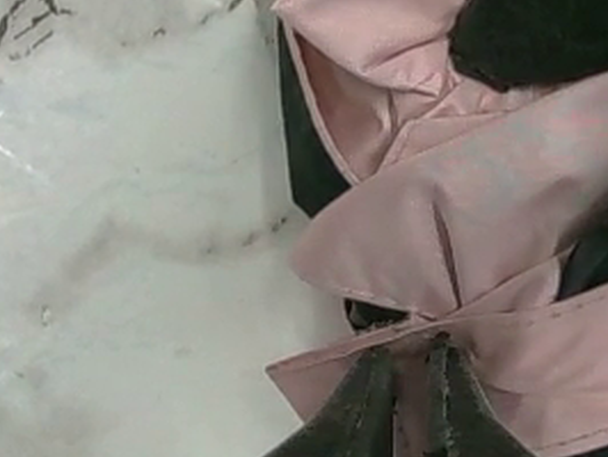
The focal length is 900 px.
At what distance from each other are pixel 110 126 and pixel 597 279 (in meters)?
0.092

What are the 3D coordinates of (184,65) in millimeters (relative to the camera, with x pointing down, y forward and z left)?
(-29, 167, 21)

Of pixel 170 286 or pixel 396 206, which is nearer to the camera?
pixel 396 206

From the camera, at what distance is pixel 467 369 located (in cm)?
13.2

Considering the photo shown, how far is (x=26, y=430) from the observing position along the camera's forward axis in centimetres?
18.6

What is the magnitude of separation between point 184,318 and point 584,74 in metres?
0.096

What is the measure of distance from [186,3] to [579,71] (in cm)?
7.6

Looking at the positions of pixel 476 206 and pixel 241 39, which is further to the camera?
pixel 241 39

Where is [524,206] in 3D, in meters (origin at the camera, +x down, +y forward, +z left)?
(-0.003, 0.123, -0.031)

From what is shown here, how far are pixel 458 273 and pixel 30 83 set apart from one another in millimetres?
84

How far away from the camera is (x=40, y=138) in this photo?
0.170 m

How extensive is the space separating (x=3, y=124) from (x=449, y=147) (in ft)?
0.280

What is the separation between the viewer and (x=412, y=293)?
0.444ft

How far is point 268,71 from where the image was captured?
0.168m

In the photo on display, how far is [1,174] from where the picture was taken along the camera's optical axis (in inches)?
6.74

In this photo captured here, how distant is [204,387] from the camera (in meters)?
0.185

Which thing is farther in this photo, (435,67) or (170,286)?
(170,286)

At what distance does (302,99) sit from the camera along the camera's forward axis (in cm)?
13.7

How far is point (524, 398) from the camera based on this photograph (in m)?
0.137

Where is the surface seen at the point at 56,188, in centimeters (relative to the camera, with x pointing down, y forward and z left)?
(-0.7, 17.3, 4.4)
